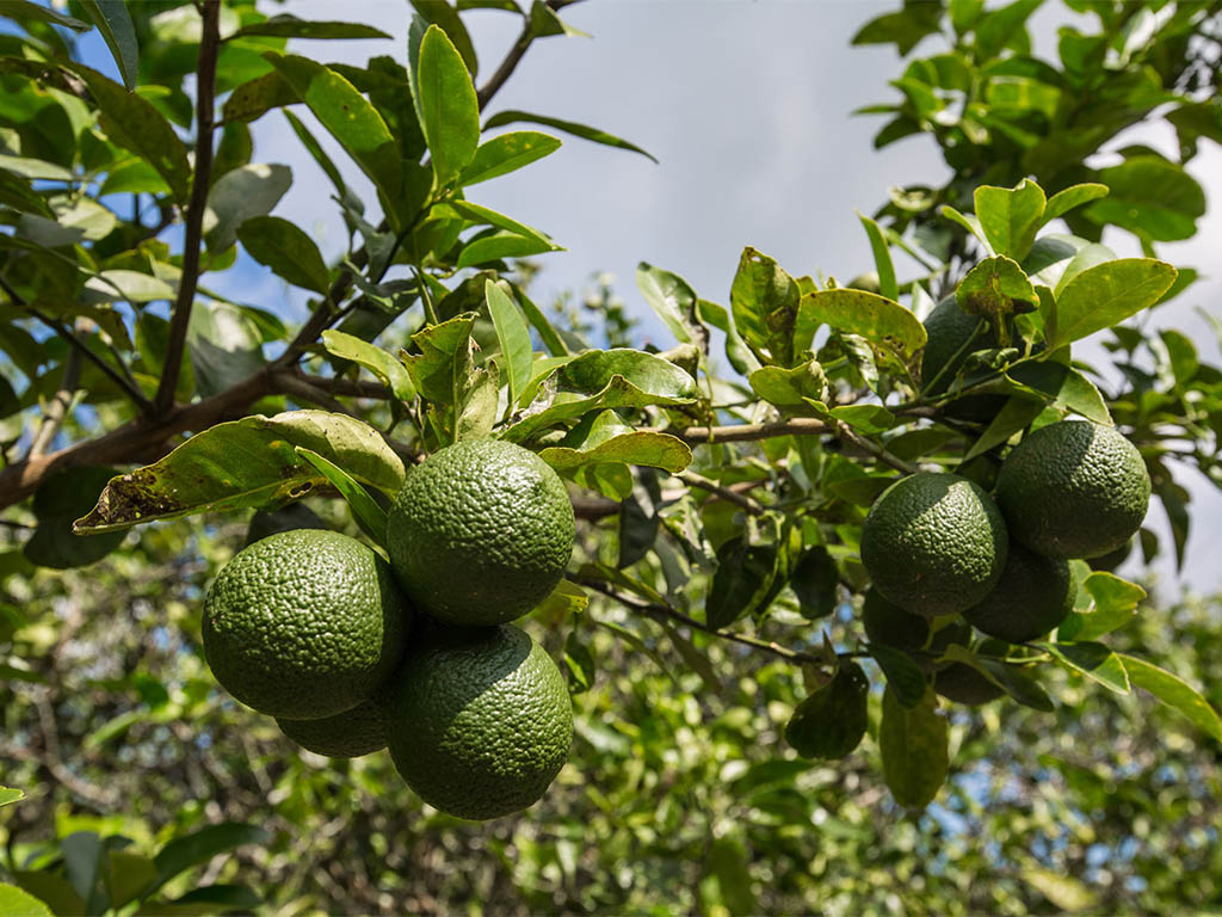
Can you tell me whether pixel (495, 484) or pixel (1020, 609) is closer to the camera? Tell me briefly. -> Pixel (495, 484).
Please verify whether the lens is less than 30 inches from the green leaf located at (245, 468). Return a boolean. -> True
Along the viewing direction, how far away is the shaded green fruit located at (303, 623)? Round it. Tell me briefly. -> Estimated at 17 inches.
